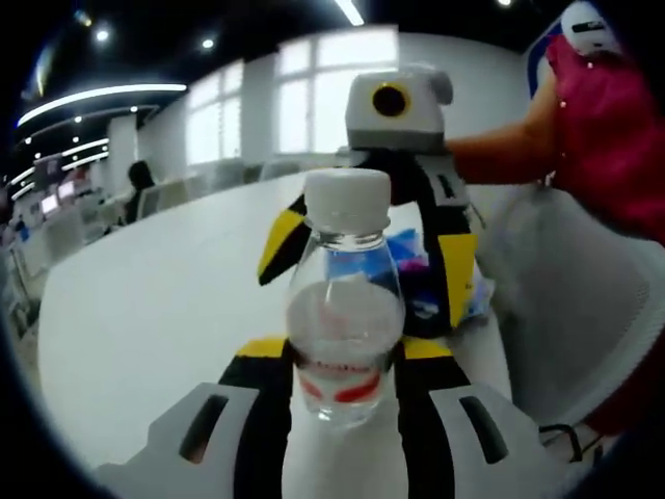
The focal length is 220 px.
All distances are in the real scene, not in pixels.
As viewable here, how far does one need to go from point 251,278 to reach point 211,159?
3.89 meters

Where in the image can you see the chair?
[581, 303]

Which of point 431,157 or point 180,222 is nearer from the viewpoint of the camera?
point 431,157

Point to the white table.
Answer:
(144, 303)

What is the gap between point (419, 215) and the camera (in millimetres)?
659

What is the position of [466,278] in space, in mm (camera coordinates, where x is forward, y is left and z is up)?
(112, -72, -19)

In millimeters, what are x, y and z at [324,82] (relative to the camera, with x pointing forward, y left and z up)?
(2243, 209, 2048)

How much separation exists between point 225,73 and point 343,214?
167.80 inches

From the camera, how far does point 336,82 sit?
2204 mm

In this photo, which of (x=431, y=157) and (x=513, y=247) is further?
(x=513, y=247)

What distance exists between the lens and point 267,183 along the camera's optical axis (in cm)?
133.1

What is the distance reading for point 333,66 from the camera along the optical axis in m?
2.12

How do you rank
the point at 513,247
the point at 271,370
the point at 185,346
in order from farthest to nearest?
1. the point at 513,247
2. the point at 185,346
3. the point at 271,370

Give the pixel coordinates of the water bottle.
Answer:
[342,312]

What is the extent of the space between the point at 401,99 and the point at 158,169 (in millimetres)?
5941

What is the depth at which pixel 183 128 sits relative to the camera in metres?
3.12

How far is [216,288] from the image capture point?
0.958ft

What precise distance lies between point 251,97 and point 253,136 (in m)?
0.66

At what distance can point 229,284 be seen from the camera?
0.30 m

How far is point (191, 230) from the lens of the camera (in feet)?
1.75
